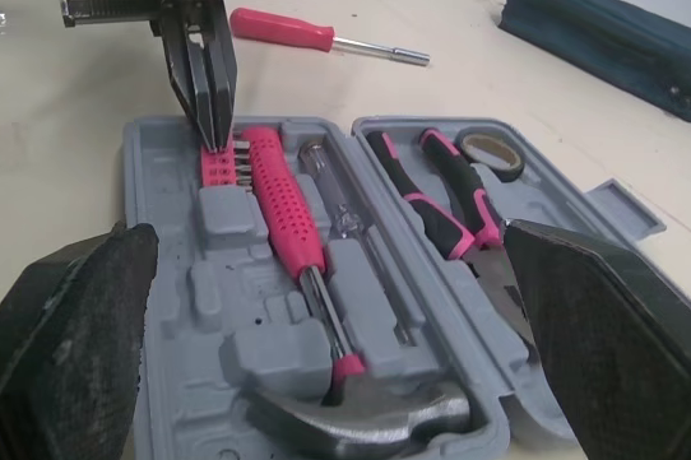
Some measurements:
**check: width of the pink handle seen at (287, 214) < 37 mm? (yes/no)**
yes

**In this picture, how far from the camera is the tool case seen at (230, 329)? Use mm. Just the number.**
180

